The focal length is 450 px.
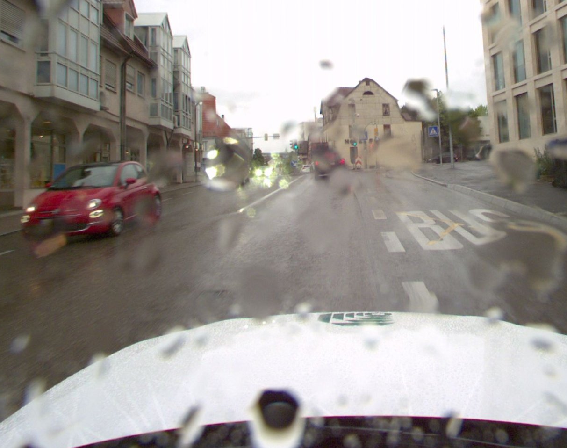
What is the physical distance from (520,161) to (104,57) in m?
26.6

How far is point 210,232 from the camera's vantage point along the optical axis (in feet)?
29.8

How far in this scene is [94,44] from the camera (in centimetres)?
1766

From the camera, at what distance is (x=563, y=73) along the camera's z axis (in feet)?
79.8

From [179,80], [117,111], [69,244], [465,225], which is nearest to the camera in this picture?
[465,225]

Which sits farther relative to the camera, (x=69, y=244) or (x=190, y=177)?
(x=190, y=177)

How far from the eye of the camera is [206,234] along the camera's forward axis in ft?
28.9

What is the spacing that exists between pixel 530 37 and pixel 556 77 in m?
4.01

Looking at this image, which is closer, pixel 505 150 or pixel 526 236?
pixel 526 236

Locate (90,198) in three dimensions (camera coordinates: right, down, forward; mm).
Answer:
(-3693, -586, 9583)

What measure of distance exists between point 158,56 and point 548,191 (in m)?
21.2

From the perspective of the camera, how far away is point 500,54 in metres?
31.6

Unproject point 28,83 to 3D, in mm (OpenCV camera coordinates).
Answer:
(-7863, -4426, 14905)

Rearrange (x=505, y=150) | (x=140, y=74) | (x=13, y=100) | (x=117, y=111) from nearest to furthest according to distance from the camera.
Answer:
(x=13, y=100), (x=117, y=111), (x=140, y=74), (x=505, y=150)

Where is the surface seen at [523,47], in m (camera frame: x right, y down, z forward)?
(16.79, -11.97, 28.14)

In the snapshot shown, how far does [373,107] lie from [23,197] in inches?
2091

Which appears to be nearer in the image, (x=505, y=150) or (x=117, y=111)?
(x=117, y=111)

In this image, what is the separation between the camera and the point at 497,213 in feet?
30.2

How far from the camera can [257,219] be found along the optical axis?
1027cm

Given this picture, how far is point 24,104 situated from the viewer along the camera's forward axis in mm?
15007

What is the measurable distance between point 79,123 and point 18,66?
3.95m

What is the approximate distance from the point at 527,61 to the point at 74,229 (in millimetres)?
29380

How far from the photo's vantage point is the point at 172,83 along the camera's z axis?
88.6 ft
